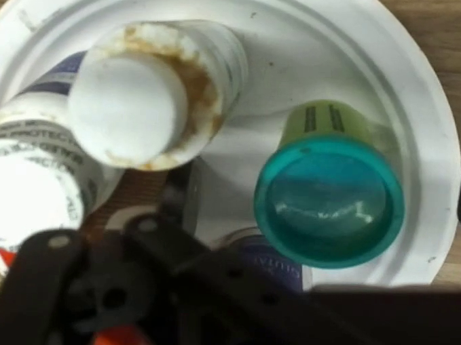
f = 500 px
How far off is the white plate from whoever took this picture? Looks like 198 millimetres.
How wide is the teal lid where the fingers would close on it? It's about 48 millimetres across.
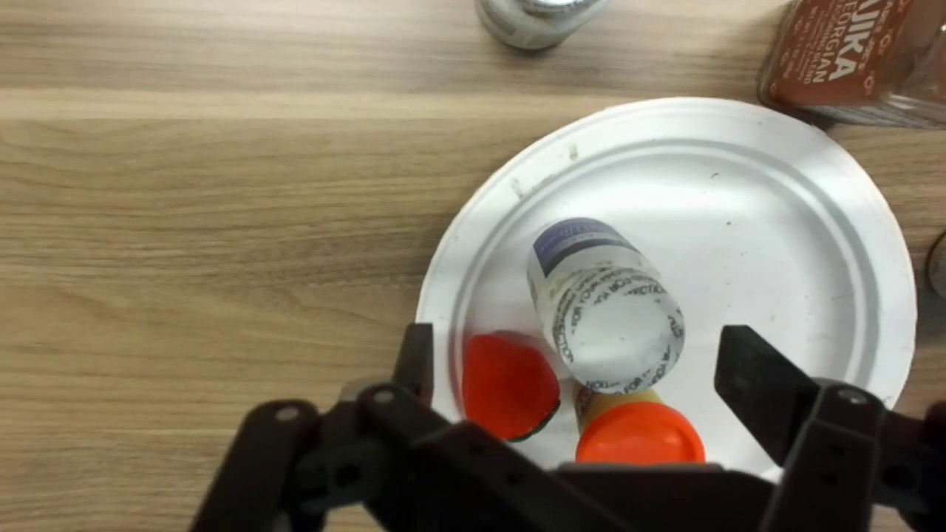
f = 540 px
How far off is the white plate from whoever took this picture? Looks like 227 millimetres.
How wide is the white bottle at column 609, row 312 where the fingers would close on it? It's about 44 millimetres across.
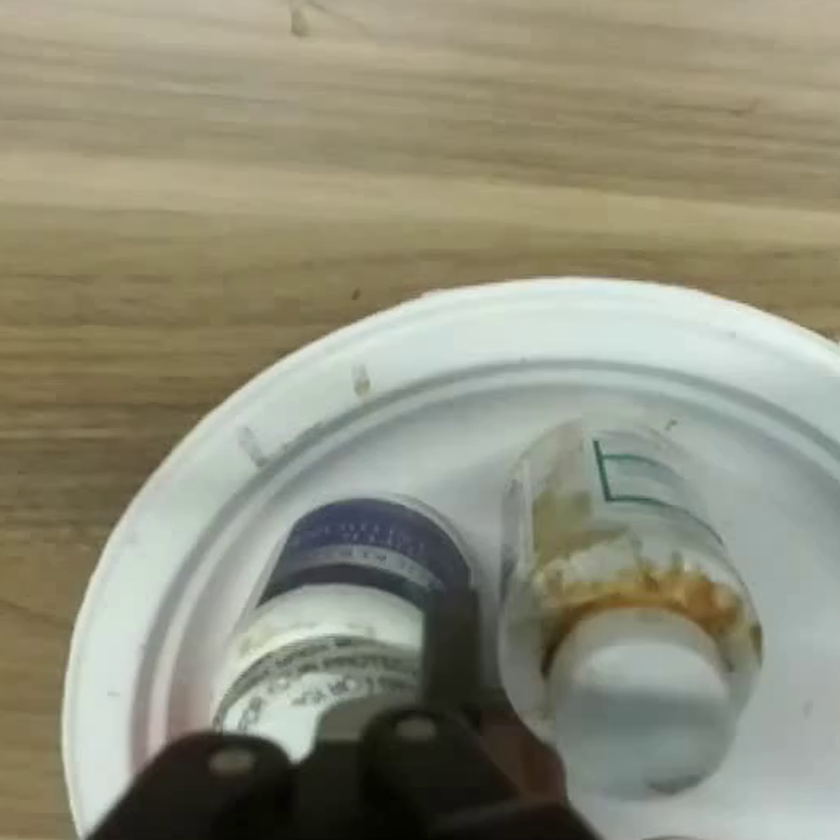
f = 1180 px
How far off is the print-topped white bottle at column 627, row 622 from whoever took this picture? Looks like 171 millimetres.
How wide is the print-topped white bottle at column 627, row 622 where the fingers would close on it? It's about 39 millimetres across.
